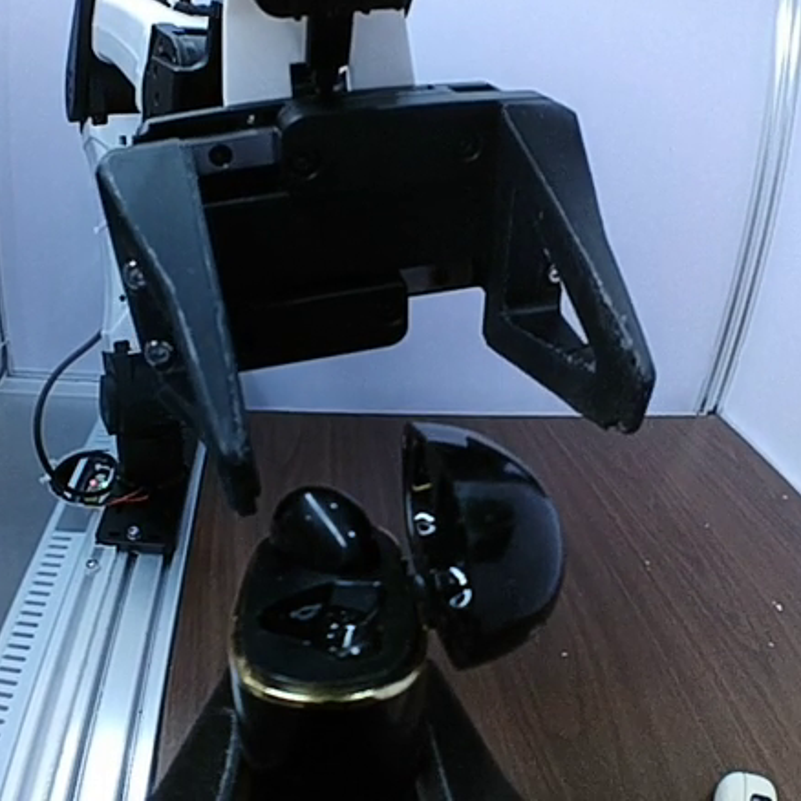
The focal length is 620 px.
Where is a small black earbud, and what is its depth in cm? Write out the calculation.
Location: (320, 527)
Edges: (273, 517), (376, 543)
Size in pixels = √((376 − 273)² + (543 − 517)²) = 106 px
Actual size ≈ 1.5 cm
Distance from the camera = focal length × actual size / size in pixels = 620 × 1.5 / 106 = 8.8 cm
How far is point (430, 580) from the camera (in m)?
0.076
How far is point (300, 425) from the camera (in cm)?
69.8
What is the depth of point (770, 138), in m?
0.655
